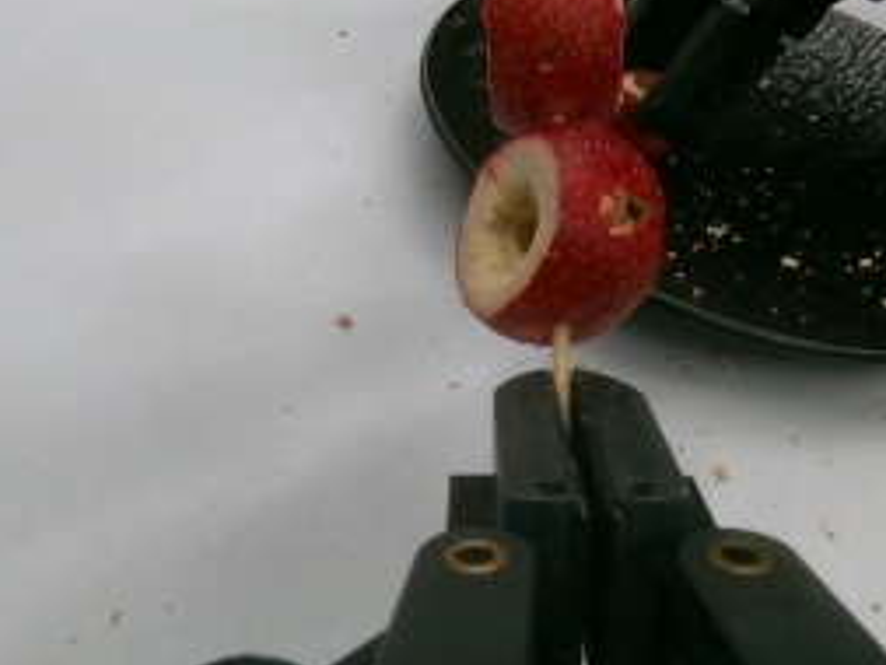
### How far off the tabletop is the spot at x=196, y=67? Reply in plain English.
The spot at x=196, y=67 is 0.0 cm above the tabletop.

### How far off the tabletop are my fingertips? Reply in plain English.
The tool tip's height over the tabletop is 4.8 cm.

